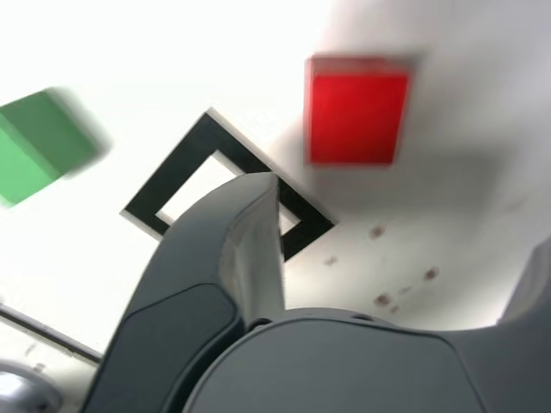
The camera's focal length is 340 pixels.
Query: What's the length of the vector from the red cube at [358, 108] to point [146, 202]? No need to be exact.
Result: Around 148 millimetres
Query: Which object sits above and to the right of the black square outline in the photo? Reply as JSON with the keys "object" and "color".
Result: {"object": "cube", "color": "red"}
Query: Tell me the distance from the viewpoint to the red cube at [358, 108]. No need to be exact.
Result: Around 135 millimetres
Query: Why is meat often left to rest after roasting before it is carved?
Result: Resting helps the meat keep its juices when it is cut.
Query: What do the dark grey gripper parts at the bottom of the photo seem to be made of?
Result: They seem to be made mostly of plastic.
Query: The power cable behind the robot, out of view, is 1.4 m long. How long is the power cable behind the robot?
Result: 1.4 m
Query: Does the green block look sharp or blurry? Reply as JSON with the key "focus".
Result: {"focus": "blurry"}
